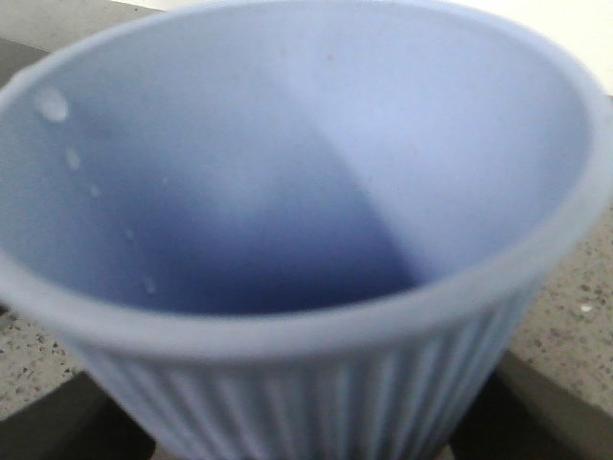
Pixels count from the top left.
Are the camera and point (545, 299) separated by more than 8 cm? yes
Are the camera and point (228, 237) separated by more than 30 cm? no
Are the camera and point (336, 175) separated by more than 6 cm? yes
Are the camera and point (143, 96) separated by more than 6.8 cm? yes
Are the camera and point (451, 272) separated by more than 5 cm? yes
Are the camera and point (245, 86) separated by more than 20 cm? no
